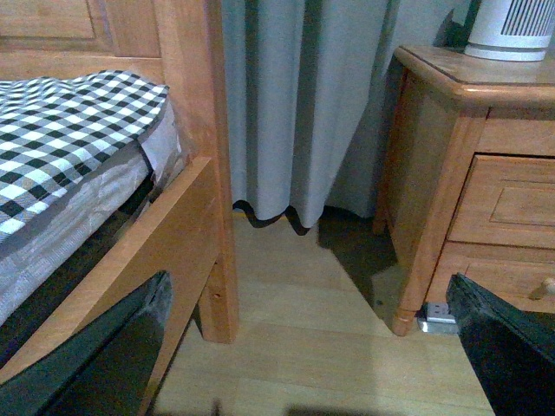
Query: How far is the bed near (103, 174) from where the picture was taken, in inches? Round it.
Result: 12 in.
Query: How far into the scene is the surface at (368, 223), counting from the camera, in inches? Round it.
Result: That's 40 in.
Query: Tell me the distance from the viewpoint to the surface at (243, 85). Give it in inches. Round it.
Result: Roughly 32 in from the viewpoint.
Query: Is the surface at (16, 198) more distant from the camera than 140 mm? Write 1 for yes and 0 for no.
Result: 1
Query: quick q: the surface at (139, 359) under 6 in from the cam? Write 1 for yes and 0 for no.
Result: 1
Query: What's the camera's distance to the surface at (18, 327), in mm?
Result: It's roughly 220 mm from the lens.
